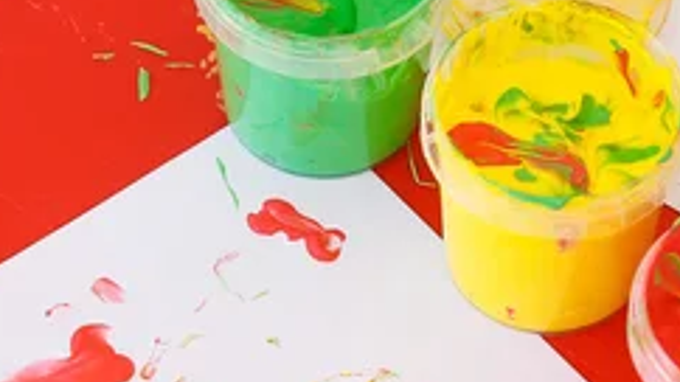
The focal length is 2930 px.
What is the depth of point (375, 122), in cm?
76.2
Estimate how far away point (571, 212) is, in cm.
71.3
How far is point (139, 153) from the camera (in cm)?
78.2
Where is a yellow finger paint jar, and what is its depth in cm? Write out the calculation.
Location: (552, 158)
Edge pixels: (535, 330), (571, 1)
Size in the image = sqrt((571 - 535)^2 + (330 - 1)^2) = 331 px
True size: about 8.3 cm
Distance from the camera = focal length * true size / size in the image = 2930 * 8.3 / 331 = 73.5 cm
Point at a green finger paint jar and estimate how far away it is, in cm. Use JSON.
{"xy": [321, 7], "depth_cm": 75.6}
